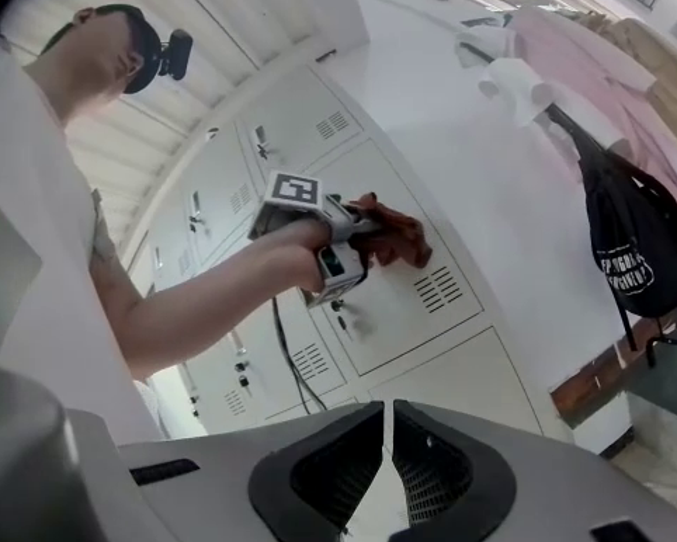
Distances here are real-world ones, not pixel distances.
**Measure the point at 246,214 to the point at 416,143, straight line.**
about 721 millimeters

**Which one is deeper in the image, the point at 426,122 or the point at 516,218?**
the point at 426,122

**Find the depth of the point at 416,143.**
about 800 millimeters

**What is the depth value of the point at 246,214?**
about 533 millimeters

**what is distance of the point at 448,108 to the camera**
about 767 millimeters

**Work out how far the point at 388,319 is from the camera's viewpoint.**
about 356 millimeters

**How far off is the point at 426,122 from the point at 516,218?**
about 561 millimeters

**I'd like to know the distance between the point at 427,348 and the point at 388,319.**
about 86 millimeters

